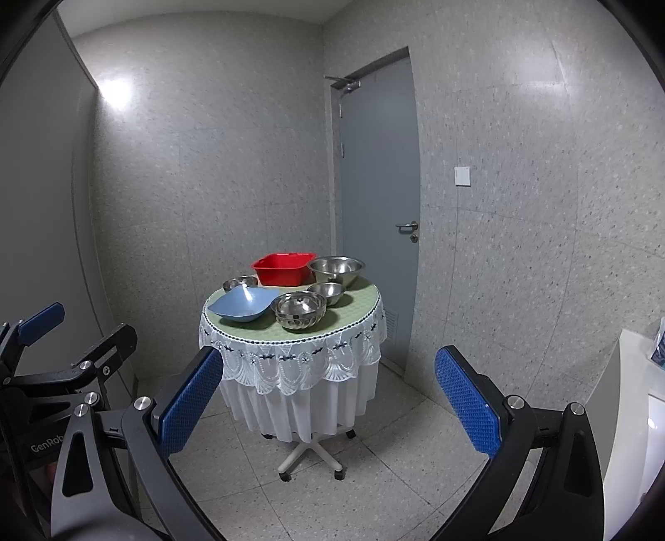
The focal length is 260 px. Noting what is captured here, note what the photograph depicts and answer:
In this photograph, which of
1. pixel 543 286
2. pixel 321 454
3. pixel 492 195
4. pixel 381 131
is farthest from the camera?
pixel 381 131

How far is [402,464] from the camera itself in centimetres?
109.9

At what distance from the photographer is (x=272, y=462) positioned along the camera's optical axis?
114.6cm

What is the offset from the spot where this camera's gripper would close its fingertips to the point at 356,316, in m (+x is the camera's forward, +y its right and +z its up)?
(0.599, 0.079, -0.082)

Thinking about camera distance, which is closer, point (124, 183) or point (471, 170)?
point (471, 170)

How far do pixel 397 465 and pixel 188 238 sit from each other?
1981mm

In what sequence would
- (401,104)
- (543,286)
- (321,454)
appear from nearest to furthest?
(543,286) → (321,454) → (401,104)

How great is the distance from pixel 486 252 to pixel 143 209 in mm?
2082

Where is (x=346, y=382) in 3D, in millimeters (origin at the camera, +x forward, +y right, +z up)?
(732, 52, -326)

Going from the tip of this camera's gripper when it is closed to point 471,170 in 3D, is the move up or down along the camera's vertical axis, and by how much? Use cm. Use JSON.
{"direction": "up", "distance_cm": 53.2}

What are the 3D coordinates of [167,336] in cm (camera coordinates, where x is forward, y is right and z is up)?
(169.2, -127.3, -47.7)

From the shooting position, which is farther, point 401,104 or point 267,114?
point 267,114

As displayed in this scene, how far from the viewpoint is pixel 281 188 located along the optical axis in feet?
6.242

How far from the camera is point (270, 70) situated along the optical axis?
4.976 ft

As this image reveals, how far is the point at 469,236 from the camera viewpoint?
1.109m

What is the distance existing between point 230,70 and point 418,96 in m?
1.389

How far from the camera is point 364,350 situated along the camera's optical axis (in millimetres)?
723

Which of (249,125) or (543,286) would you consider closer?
(543,286)

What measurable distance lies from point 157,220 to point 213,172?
52.0 cm

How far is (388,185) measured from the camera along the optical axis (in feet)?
5.234

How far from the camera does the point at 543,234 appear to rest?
0.764 meters

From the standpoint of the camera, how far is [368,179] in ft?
5.772

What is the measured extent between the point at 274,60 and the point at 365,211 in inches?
59.34

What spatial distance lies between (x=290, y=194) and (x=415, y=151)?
3.407ft

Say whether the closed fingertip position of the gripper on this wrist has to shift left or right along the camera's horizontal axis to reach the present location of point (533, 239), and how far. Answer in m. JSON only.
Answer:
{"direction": "right", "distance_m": 0.857}

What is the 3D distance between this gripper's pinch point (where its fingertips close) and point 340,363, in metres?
0.571

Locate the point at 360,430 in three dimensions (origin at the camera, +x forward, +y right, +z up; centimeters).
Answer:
(138.1, 19.4, -96.3)
